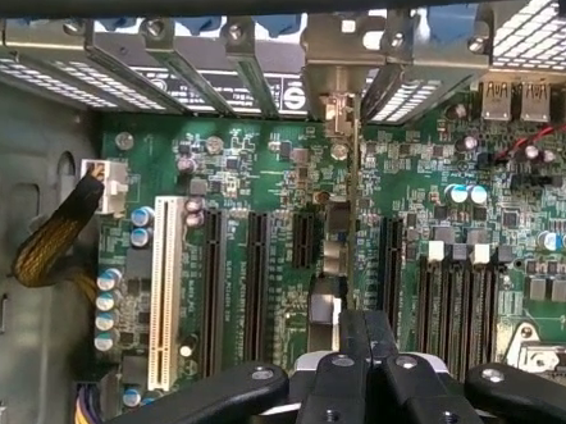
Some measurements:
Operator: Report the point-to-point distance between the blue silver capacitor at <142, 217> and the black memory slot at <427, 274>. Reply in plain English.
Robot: It's about 0.138 m.
